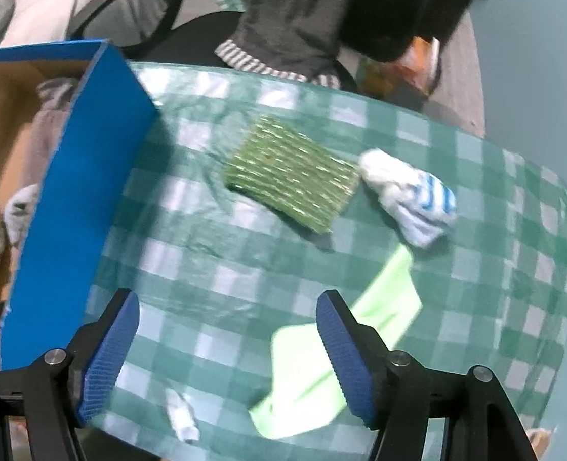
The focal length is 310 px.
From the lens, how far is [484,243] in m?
0.268

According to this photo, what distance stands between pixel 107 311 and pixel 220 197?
0.187 m

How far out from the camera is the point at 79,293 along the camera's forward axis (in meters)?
0.230

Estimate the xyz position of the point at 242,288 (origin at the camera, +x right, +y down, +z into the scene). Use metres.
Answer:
(-0.033, 0.048, 0.256)

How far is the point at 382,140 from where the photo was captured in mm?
282

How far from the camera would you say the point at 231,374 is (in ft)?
0.800

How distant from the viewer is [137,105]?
241mm

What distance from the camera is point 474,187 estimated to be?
27.7 centimetres

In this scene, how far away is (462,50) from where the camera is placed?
73.0 centimetres

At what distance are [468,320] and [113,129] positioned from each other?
362 mm

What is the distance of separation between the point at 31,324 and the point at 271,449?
0.743 ft

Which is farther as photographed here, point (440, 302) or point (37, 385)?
point (440, 302)

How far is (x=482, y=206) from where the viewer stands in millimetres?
274

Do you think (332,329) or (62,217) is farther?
(62,217)

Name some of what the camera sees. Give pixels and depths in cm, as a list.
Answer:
- small white scrap (182, 415): 22.5 cm

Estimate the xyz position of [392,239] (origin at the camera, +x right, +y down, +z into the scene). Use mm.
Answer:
(97, 8, 266)

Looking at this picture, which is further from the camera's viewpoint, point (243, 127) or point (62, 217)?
point (243, 127)

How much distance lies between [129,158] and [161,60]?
0.411 m
